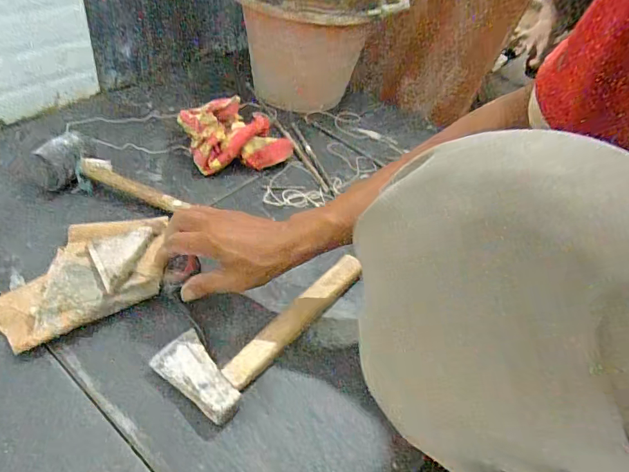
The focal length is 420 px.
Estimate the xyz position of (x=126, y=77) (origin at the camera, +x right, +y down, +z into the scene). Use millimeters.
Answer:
(-431, -359, 916)

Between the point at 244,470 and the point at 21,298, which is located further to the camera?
the point at 21,298

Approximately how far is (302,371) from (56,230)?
1.226 ft

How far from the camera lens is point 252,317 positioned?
47.3 cm

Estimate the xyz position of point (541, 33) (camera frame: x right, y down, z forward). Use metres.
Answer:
(0.589, -0.538, 1.229)

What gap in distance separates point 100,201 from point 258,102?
40.0cm

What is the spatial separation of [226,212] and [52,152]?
12.04 inches

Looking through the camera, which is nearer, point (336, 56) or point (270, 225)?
point (270, 225)

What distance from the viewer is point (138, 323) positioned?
1.439 ft

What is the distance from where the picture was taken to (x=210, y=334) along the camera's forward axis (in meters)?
0.446

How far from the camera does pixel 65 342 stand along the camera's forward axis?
41.1 cm

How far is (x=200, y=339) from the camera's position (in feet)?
1.434

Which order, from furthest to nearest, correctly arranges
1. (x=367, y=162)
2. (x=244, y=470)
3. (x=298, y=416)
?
(x=367, y=162) → (x=298, y=416) → (x=244, y=470)

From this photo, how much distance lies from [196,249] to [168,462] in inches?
7.53

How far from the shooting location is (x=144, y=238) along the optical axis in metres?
0.499

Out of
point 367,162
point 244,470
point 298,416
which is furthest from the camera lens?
point 367,162

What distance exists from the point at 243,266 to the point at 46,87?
70.5 cm

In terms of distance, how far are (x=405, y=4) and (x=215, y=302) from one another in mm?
648

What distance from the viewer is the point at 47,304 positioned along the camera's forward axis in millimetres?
418

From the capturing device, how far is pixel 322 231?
417 millimetres

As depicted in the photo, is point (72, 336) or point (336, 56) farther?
point (336, 56)

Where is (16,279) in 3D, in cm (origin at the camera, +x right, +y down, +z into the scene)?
(-35.8, 5.2, 46.4)

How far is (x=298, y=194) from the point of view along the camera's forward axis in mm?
667
